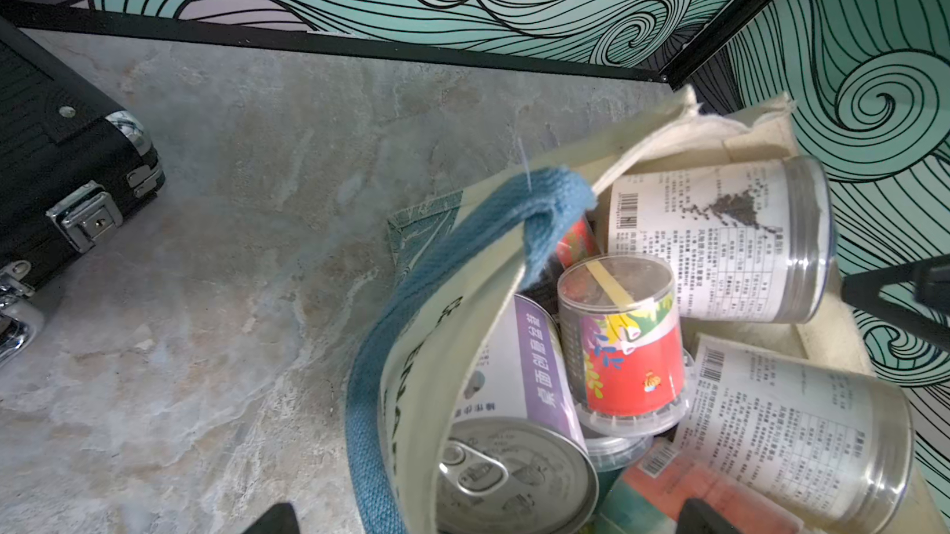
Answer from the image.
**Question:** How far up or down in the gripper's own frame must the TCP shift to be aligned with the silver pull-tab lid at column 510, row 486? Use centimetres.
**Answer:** 4.0 centimetres down

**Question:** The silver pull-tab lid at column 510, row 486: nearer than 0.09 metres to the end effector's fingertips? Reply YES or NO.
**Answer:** YES

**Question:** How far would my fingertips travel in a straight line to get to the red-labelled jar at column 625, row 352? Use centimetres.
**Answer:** 10.8 centimetres

